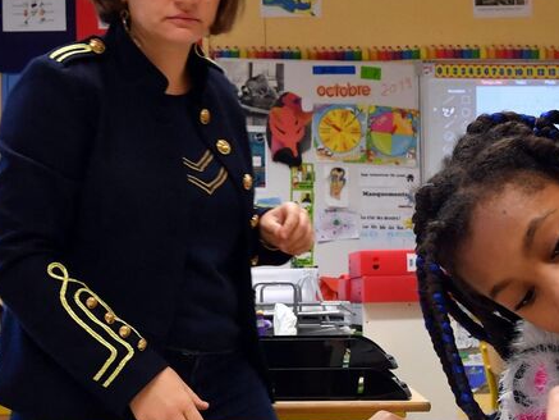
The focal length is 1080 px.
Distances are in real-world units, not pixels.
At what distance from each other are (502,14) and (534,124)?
3.82m

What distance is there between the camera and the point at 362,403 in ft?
7.70

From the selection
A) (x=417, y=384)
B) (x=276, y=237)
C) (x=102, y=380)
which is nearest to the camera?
(x=102, y=380)

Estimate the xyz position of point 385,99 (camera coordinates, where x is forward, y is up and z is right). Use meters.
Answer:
(5.00, 0.51, 0.49)

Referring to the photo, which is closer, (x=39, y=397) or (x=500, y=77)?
(x=39, y=397)

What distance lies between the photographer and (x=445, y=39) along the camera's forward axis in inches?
199

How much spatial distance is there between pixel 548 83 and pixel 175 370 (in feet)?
12.6

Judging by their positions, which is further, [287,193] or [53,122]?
[287,193]

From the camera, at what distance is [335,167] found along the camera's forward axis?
497 cm

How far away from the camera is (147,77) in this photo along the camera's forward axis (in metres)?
1.67

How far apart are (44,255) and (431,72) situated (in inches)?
146

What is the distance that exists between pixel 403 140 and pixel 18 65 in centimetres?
177

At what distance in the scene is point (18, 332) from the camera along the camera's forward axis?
5.18ft

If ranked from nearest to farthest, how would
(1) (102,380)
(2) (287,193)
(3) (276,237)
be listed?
(1) (102,380) < (3) (276,237) < (2) (287,193)

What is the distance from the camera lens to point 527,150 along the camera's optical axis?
4.41 feet

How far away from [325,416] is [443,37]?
3.02 meters

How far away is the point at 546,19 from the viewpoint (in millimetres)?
5078

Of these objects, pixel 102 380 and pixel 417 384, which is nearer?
pixel 102 380

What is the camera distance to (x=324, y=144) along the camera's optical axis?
16.3 feet

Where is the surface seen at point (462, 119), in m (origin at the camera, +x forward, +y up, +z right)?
(5.03, 0.42, 0.85)

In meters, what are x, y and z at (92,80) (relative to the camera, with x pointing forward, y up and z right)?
(1.61, 0.19, -0.28)

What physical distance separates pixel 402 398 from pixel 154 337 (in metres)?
1.00

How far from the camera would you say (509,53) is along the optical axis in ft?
16.6
